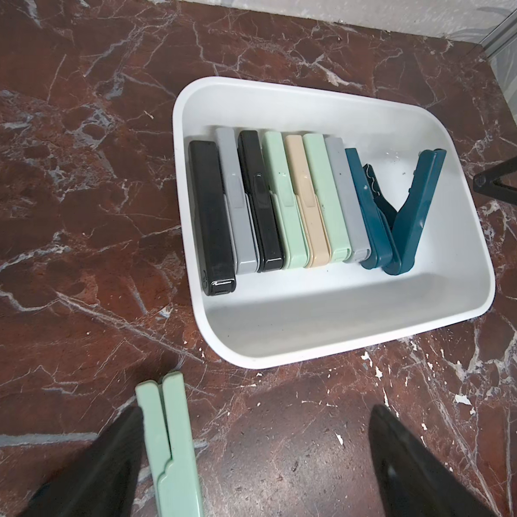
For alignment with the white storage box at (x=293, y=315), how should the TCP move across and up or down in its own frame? 4.1 cm to the right / 10.7 cm down
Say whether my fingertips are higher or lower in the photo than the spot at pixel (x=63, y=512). higher
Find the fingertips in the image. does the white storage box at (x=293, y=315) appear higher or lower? higher
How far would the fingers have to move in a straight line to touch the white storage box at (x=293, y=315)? 22.3 cm
